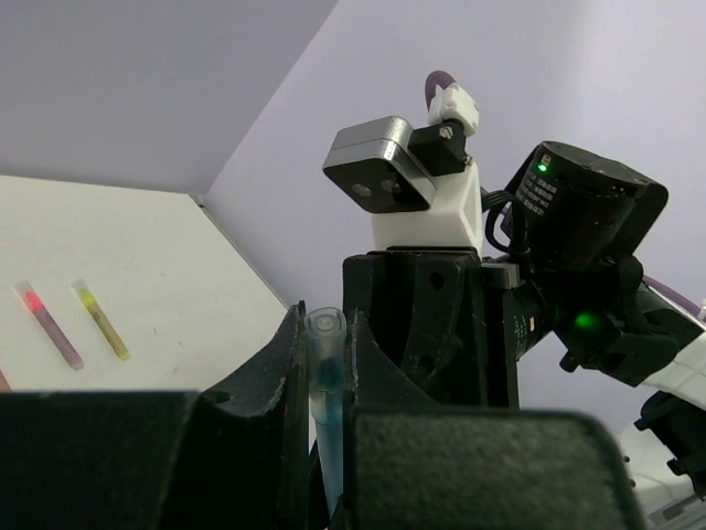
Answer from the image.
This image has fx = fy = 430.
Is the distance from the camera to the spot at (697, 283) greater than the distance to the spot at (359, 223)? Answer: no
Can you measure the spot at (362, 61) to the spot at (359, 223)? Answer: 296 millimeters
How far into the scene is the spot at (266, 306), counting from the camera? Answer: 775 millimeters
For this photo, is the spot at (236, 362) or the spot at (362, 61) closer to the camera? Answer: the spot at (236, 362)
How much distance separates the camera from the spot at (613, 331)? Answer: 250 millimeters
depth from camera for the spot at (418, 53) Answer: 746 millimeters
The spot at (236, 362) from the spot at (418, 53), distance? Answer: 595 millimeters
